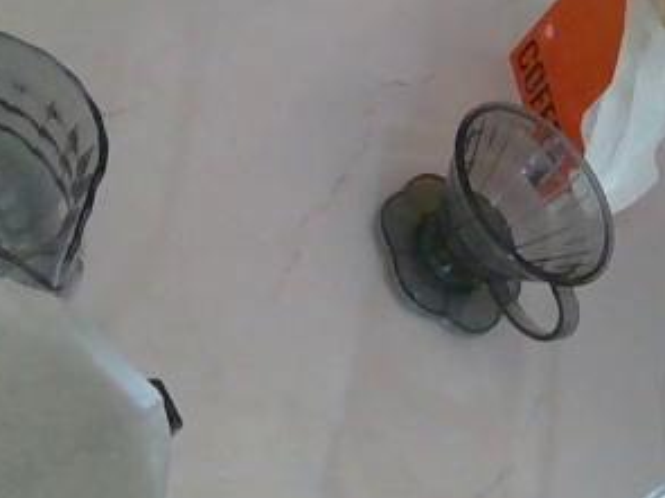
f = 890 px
Can you tell how far the point at (593, 496) is from the camera?

484 millimeters

Can you tell how far the point at (16, 276) is from the camera?

271 millimeters

Can you tell how far the point at (111, 336) is from the camera?

376 millimeters

